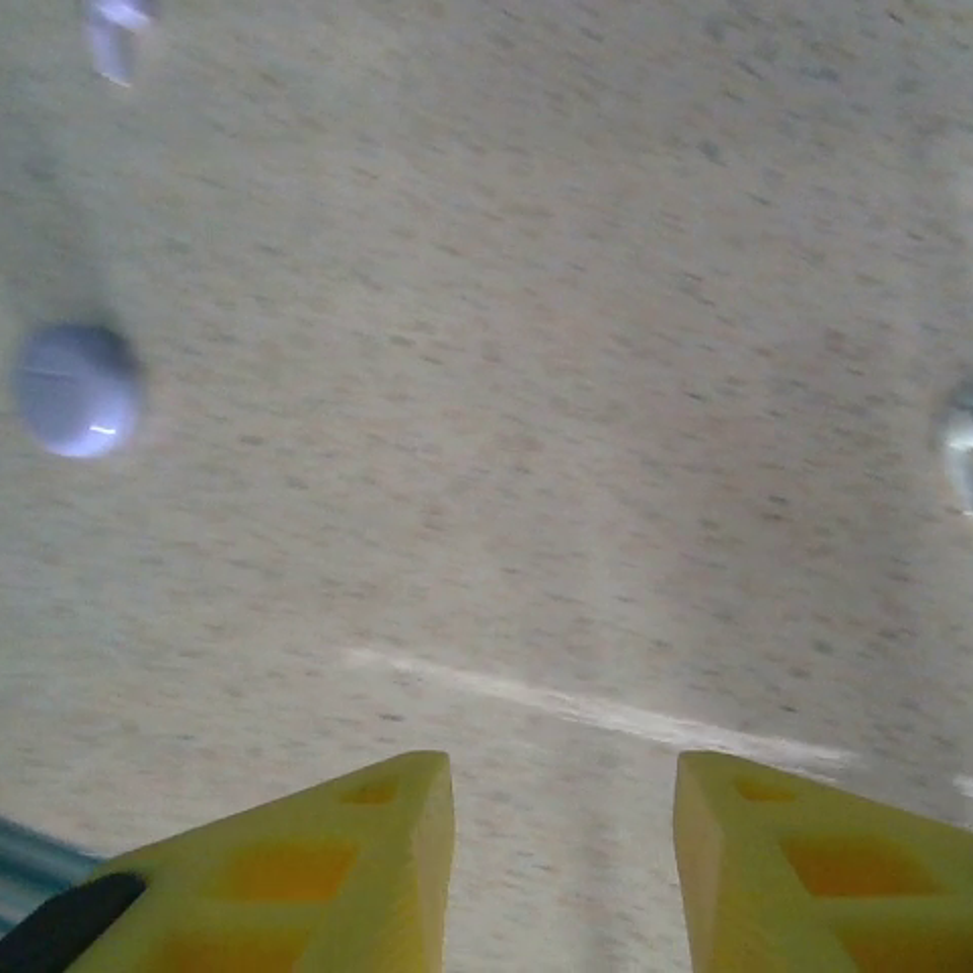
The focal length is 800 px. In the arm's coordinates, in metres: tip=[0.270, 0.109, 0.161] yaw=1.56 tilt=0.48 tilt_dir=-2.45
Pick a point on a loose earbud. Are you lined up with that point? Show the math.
Loose earbud: pixel (967, 451)
Going straight down, the gripper lands at: (722, 562)
Offset right in the image ≈ 0.064 m
Offset up in the image ≈ 0.034 m
Image right, in the arm's axes = (cos(yaw), sin(yaw)) = (cos(1.56), sin(1.56)) = (0.011, 1.000)
Image up, in the arm's axes = (-sin(yaw), cos(yaw)) = (-1.000, 0.011)
Move = offset right × image right + offset up × image up = 0.064 × (0.011, 1.000) + 0.034 × (-1.000, 0.011) = (-0.033, 0.064) m
New position = tip + move = (0.270, 0.109) + (-0.033, 0.064) = (0.237, 0.173) m
Distance to move = √((-0.033)² + 0.064²) = 0.072 m
Lined up (within 0.02 m)? 0.072 ≥ 0.02, so no
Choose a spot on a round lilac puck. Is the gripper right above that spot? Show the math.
Round lilac puck: pixel (78, 388)
Going straight down, the gripper lands at: (722, 562)
Offset right in the image ≈ -0.225 m
Offset up in the image ≈ 0.056 m
Image right, in the arm's axes = (cos(yaw), sin(yaw)) = (cos(1.56), sin(1.56)) = (0.011, 1.000)
Image up, in the arm's axes = (-sin(yaw), cos(yaw)) = (-1.000, 0.011)
Move = offset right × image right + offset up × image up = -0.225 × (0.011, 1.000) + 0.056 × (-1.000, 0.011) = (-0.058, -0.224) m
New position = tip + move = (0.270, 0.109) + (-0.058, -0.224) = (0.212, -0.115) m
Distance to move = √((-0.058)² + (-0.224)²) = 0.231 m
Lined up (within 0.02 m)? 0.231 ≥ 0.02, so no
